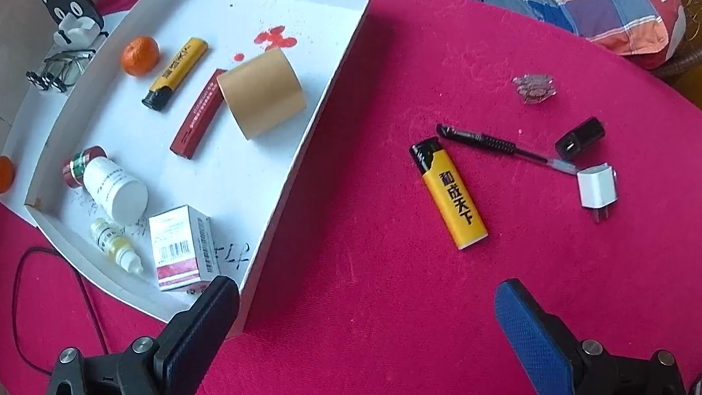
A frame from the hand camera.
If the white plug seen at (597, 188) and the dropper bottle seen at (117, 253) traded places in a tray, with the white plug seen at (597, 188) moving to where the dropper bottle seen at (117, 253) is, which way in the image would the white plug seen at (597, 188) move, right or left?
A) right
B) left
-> B
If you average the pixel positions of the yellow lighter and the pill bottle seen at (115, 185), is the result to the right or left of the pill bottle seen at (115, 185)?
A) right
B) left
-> A
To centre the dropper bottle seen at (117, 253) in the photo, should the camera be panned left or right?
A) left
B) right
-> A
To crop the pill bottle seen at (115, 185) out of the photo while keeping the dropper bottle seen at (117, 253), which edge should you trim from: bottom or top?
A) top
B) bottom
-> A
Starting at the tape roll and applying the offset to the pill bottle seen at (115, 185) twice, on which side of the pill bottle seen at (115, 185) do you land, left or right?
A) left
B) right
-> A
